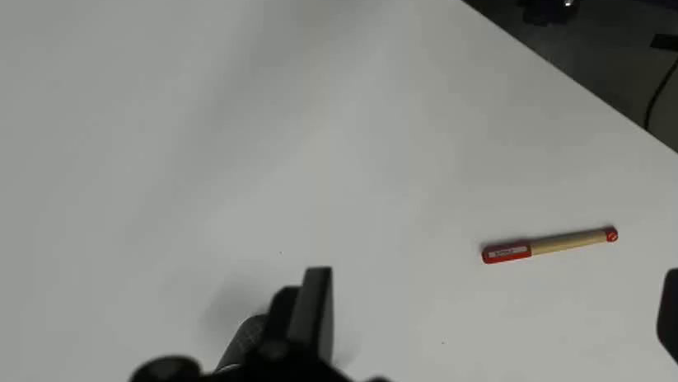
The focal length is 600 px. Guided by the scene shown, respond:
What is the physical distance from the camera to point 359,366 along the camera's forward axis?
0.681 metres

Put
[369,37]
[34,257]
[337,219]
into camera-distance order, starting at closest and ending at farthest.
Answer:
[369,37]
[337,219]
[34,257]

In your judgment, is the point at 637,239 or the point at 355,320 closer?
the point at 637,239

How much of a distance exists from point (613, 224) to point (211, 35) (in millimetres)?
437

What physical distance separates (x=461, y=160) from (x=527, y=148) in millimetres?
65

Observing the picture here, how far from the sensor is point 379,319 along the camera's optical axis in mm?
660

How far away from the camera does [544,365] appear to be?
64.1 cm

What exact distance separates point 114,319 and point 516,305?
0.458 metres

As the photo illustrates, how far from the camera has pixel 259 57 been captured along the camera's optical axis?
0.599 m

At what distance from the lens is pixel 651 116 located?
49.83 inches

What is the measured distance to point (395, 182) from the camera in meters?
0.612

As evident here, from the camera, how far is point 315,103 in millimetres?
602

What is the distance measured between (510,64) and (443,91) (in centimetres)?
6.7

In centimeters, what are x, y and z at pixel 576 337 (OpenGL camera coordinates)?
(25.5, -15.7, -62.7)

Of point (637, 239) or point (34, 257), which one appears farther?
point (34, 257)

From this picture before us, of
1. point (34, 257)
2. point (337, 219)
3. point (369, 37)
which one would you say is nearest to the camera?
point (369, 37)

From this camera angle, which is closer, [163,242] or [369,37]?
[369,37]

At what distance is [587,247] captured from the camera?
60.0cm

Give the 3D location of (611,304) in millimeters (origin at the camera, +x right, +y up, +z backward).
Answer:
(286, -119, -611)

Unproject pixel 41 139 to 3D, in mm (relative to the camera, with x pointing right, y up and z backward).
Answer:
(-311, 54, -663)

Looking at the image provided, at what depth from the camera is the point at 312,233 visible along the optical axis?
2.110 feet

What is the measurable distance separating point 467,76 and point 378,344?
307mm

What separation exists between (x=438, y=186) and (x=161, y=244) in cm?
31.0
